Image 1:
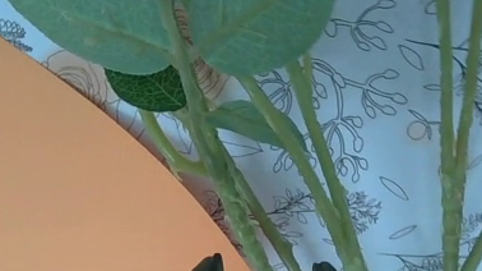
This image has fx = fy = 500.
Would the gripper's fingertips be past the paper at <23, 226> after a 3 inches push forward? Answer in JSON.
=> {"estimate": true}
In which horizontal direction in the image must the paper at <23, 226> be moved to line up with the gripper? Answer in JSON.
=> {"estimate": "right"}
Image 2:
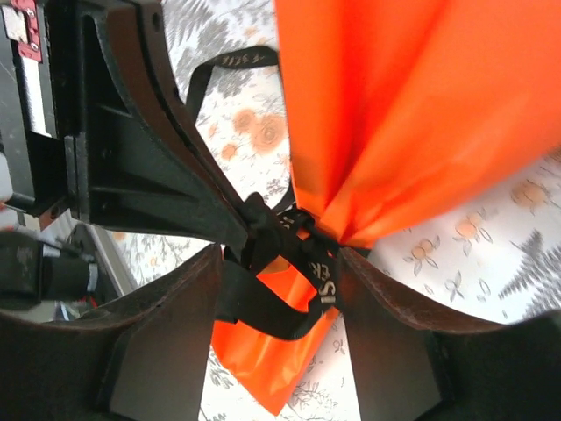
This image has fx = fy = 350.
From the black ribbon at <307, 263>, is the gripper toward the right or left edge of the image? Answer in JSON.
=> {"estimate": "left"}
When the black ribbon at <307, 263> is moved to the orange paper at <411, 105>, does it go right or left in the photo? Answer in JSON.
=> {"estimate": "right"}
